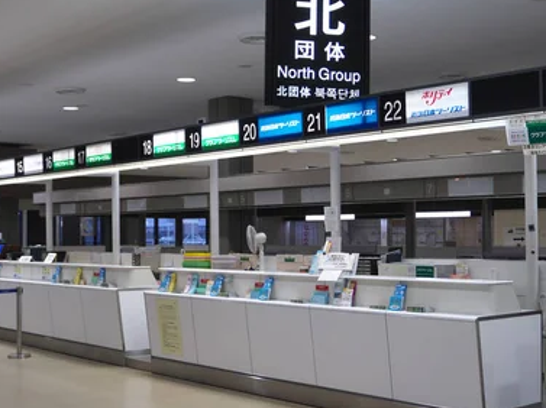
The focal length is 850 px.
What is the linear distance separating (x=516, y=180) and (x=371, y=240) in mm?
3018

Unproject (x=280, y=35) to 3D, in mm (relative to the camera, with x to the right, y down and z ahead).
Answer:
(58, -1311, 6661)

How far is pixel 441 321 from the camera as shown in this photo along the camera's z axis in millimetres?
6425

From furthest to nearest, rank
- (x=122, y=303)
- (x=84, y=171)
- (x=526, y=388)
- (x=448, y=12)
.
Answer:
(x=84, y=171) > (x=122, y=303) > (x=448, y=12) > (x=526, y=388)

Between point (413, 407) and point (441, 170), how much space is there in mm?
5806

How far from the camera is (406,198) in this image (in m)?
12.5

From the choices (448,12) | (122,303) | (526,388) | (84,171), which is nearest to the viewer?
(526,388)

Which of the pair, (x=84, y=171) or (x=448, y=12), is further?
(x=84, y=171)

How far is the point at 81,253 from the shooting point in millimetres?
14709

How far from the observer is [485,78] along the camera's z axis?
6686mm

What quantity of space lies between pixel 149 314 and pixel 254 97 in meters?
4.51

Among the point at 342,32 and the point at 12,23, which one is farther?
the point at 12,23

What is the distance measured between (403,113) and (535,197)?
1.34 meters

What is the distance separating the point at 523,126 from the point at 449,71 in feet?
15.8

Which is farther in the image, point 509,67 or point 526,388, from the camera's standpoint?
point 509,67

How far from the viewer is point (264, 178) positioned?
14.3 metres

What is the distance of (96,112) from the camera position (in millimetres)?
14397

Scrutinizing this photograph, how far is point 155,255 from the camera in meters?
14.8

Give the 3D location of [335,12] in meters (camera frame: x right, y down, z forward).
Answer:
(0.50, -1.54, 6.88)

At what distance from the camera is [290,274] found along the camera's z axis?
8.19 m

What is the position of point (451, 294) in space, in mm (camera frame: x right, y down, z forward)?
(1444, 734, 6830)

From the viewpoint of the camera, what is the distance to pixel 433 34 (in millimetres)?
9079

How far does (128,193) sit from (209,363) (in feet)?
33.7
